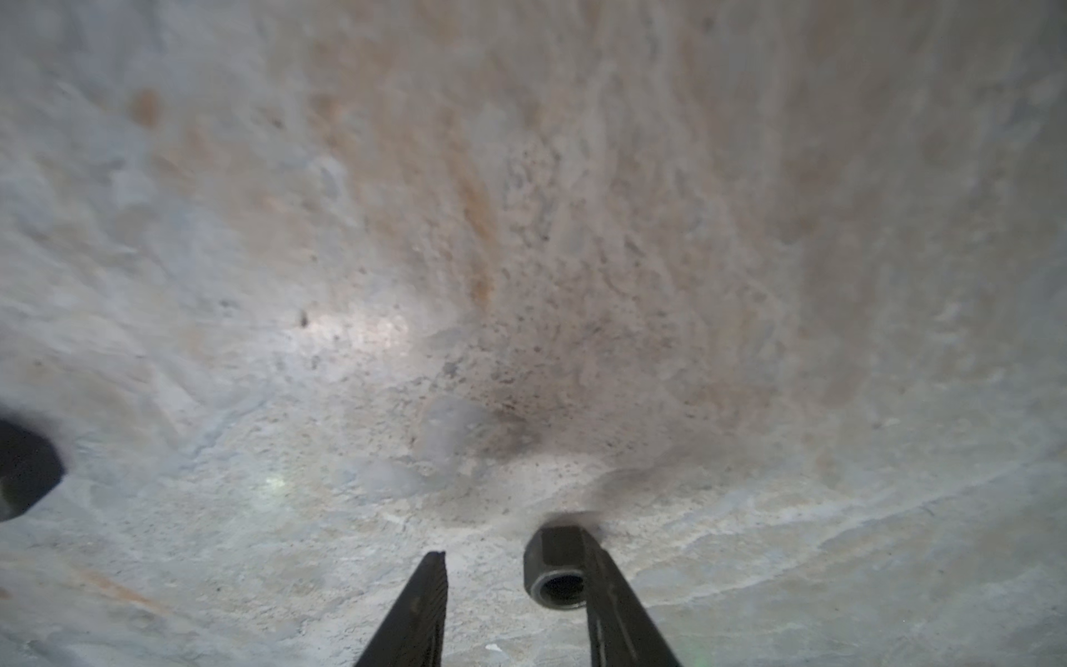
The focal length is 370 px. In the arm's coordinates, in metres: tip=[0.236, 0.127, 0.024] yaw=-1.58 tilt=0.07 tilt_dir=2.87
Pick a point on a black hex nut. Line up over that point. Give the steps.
Black hex nut: pixel (557, 568)
Where the gripper would land: (510, 525)
Offset right in the picture ≈ 0.013 m
Offset up in the picture ≈ -0.004 m
Picture right, in the arm's axes = (cos(yaw), sin(yaw)) = (cos(-1.58), sin(-1.58)) = (-0.009, -1.000)
Picture up, in the arm's axes = (-sin(yaw), cos(yaw)) = (1.000, -0.009)
Move = offset right × picture right + offset up × picture up = 0.013 × (-0.009, -1.000) + (-0.004) × (1.000, -0.009) = (-0.004, -0.013) m
Goal = tip + move = (0.236, 0.127) + (-0.004, -0.013) = (0.232, 0.114) m
Length of the move = √((-0.004)² + (-0.013)²) = 0.014 m
Lined up already (within 0.02 m)? 0.014 < 0.02, so yes
